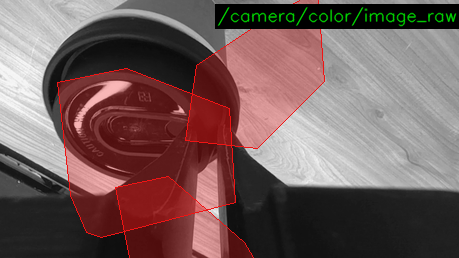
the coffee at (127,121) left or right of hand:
left
